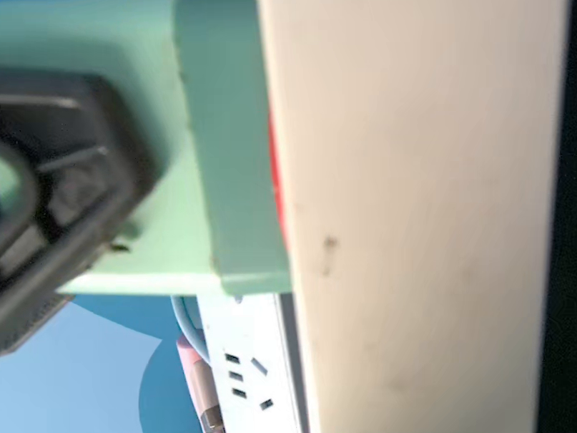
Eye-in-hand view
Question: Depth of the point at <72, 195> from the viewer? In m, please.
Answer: 0.075 metres.

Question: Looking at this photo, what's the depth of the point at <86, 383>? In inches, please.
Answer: 25.4 inches.

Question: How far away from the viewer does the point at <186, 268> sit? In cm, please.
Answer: 7.8 centimetres.

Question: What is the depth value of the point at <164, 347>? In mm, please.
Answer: 663 millimetres.

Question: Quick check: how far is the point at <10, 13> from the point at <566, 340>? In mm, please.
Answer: 92 millimetres.

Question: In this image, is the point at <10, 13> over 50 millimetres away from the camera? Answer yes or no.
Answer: Yes.

